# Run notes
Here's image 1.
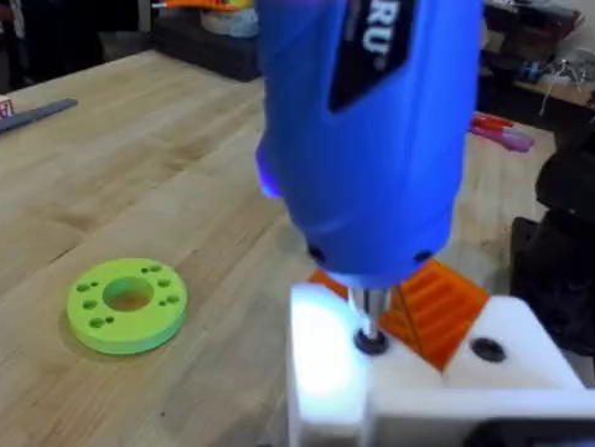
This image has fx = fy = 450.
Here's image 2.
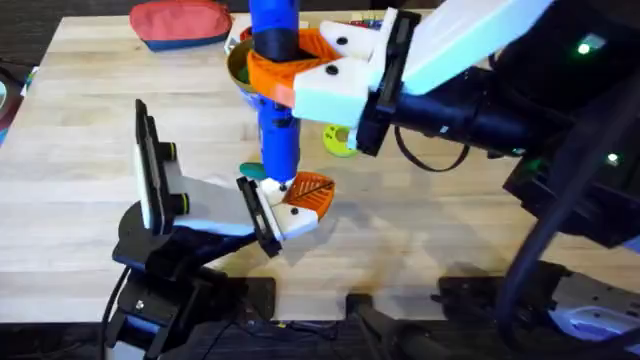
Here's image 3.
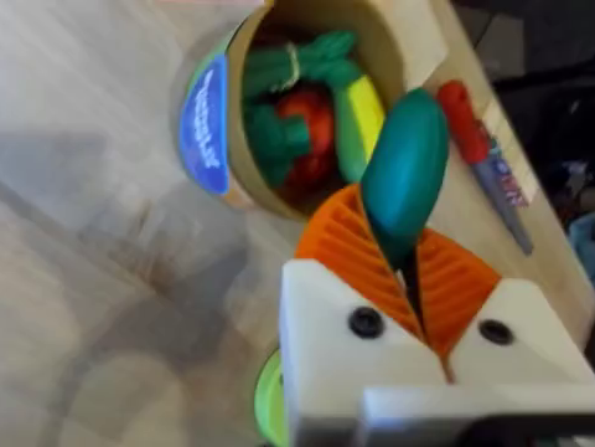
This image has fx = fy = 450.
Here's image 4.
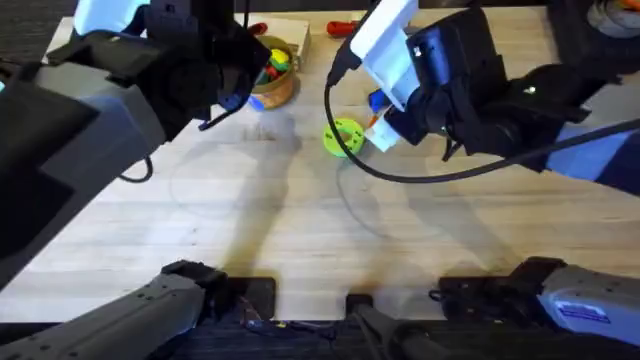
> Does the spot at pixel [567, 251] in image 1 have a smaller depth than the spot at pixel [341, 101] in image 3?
nope
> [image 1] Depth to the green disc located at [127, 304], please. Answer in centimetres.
approximately 35.3 centimeters
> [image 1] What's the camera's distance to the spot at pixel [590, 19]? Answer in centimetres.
approximately 214.2 centimeters
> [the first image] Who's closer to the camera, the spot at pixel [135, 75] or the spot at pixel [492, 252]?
the spot at pixel [492, 252]
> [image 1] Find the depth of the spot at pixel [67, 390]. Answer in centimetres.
approximately 29.0 centimeters
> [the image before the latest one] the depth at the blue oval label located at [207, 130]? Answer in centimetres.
approximately 26.5 centimeters
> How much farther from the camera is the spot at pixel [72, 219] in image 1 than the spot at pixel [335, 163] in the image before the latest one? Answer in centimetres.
11.1 centimeters
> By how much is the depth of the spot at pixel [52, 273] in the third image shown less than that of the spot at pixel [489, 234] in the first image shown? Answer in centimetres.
28.3 centimeters
